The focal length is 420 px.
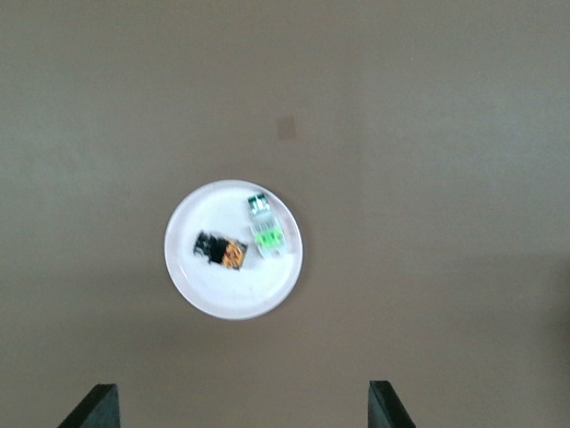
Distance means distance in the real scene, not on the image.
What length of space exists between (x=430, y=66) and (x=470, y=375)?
1.345 ft

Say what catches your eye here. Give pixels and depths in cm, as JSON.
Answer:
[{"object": "switch", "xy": [221, 251], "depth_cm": 57.1}, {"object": "plate", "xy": [228, 290], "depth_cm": 57.8}]

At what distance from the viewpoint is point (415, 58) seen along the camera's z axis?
55.2 centimetres

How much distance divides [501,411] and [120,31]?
0.726 metres

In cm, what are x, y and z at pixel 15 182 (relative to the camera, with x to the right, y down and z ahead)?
(-38.3, -4.4, 59.0)

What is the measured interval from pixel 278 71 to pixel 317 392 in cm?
43.8

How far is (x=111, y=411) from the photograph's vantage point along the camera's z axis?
14.1 cm

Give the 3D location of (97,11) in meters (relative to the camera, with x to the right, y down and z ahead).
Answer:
(-0.254, -0.274, 0.573)

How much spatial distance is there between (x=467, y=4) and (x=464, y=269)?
1.101 feet

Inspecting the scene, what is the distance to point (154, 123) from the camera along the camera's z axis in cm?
57.5

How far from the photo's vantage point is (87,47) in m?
0.576

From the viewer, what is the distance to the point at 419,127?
55.5 cm

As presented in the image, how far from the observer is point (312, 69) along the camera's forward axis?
560mm

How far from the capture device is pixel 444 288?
0.561m

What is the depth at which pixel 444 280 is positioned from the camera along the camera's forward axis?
561mm

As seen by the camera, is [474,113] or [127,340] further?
[127,340]
